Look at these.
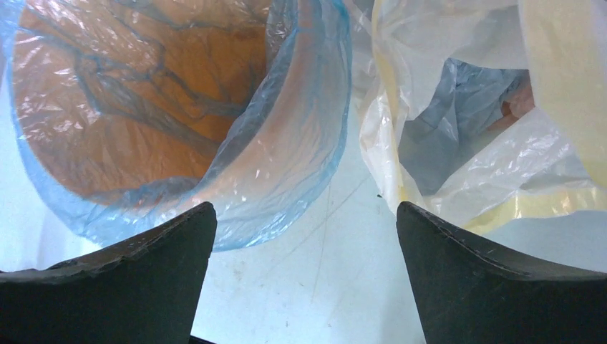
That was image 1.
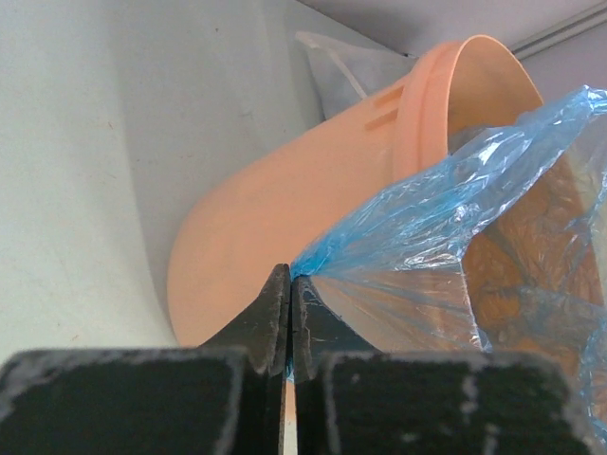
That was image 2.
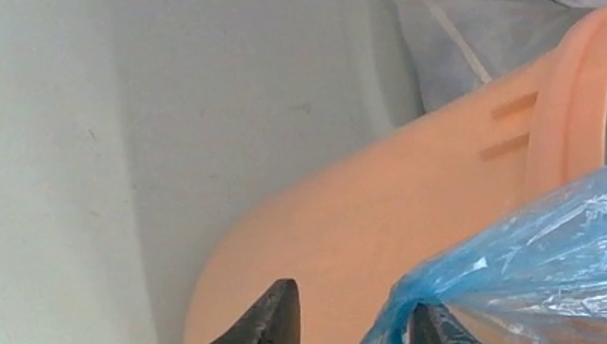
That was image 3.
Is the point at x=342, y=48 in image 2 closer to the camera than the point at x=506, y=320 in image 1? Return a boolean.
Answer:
False
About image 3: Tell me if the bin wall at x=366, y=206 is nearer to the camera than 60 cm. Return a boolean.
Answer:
True
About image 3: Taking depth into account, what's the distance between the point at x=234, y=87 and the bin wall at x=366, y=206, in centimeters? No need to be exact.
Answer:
18 cm
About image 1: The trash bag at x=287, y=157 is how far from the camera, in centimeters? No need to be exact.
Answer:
19 cm
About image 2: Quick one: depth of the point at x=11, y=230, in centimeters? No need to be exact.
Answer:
25 cm
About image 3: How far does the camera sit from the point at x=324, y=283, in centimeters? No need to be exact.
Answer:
24 cm
